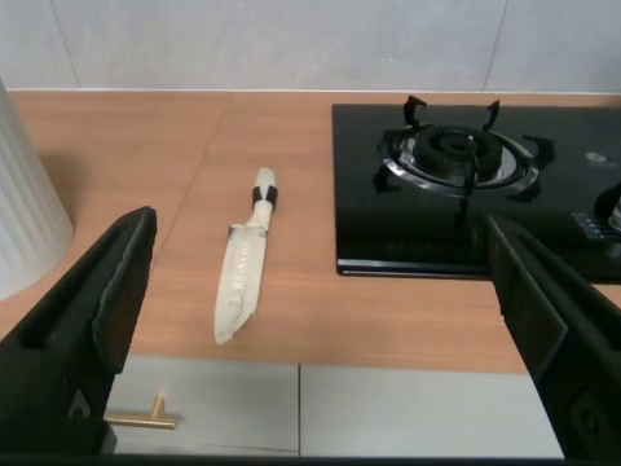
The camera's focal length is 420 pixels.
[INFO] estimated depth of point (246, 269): 0.41 m
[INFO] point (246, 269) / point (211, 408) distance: 0.16 m
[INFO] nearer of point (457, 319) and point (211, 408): point (457, 319)
